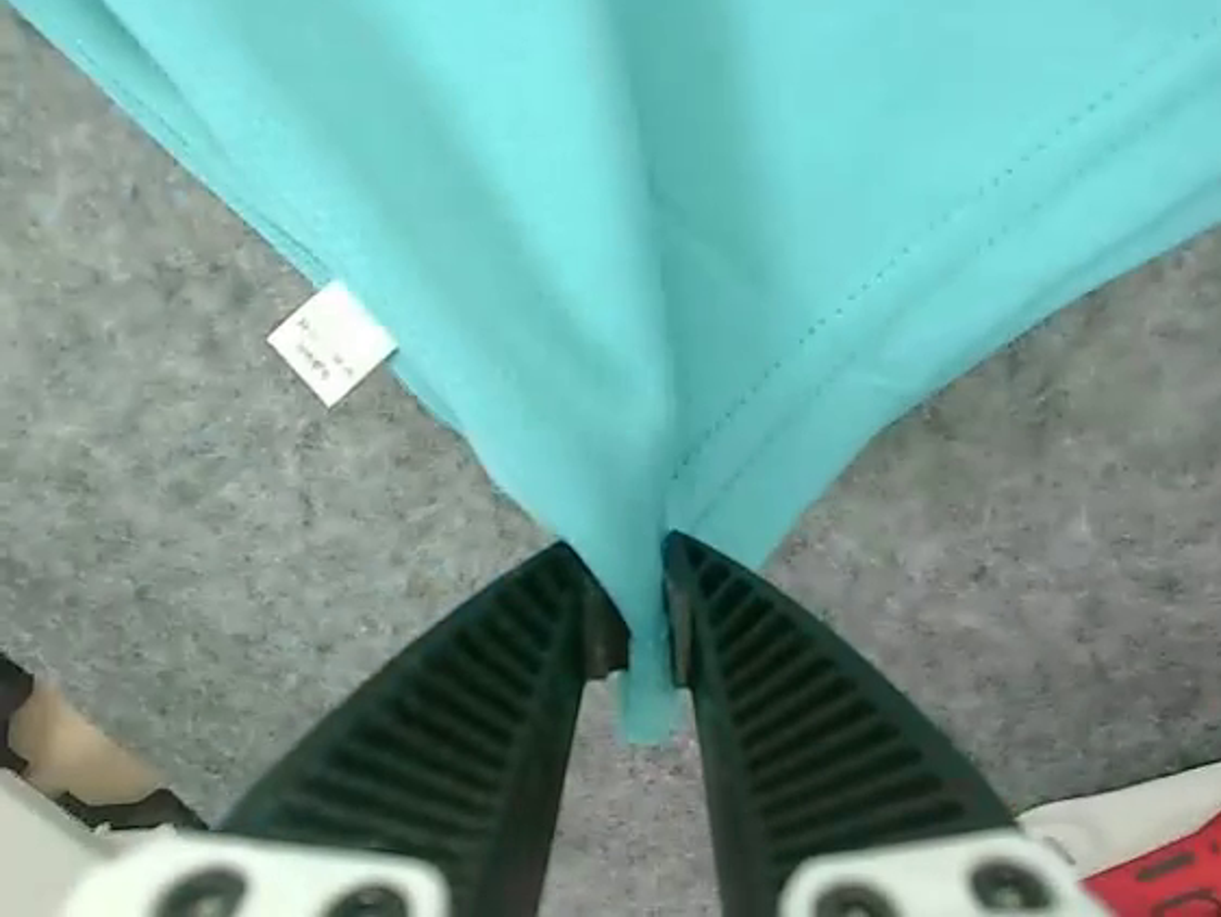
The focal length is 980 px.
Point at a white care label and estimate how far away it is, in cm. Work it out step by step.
Position in the image: (333, 344)
Edges: (300, 307), (363, 377)
Size in the image = √((363 − 300)² + (377 − 307)²) = 94 px
Real size ≈ 1.5 cm
Distance = focal length × real size / size in the image = 980 × 1.5 / 94 = 15.6 cm
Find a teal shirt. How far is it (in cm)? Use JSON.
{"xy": [718, 135], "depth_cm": 14.4}
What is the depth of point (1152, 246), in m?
0.153
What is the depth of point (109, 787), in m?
0.220
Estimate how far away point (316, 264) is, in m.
0.160
